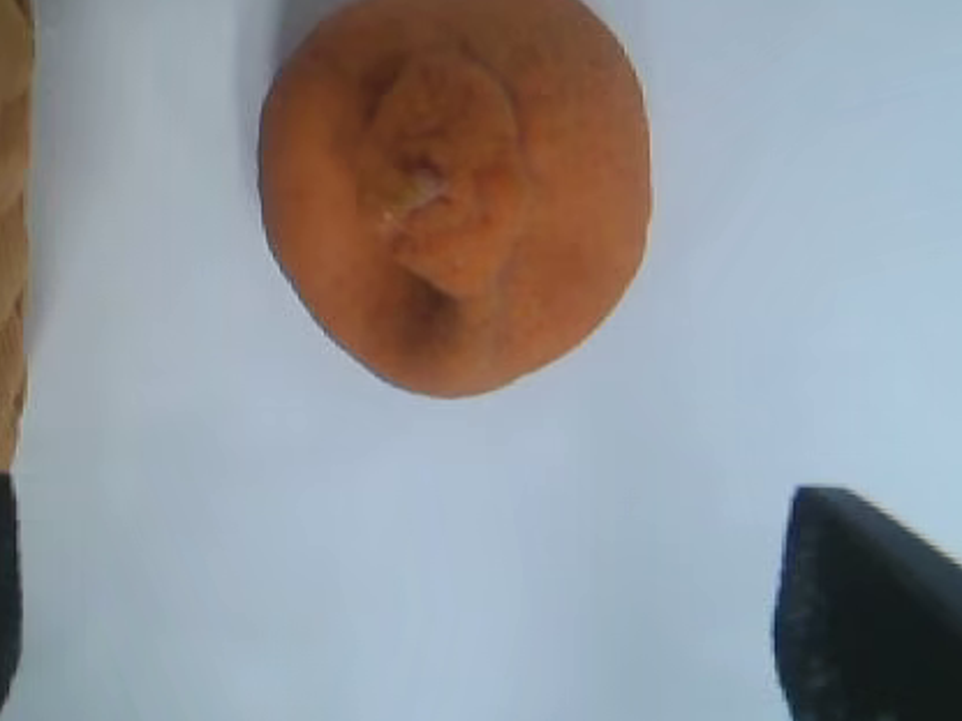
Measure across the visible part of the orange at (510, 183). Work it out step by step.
True size: about 7.7 cm
Edge pixels: (260, 183), (650, 183)
Apparent size = 650 - 260 = 390 px
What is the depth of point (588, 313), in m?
0.24
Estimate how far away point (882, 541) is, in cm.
10.5
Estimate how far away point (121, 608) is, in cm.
29.7
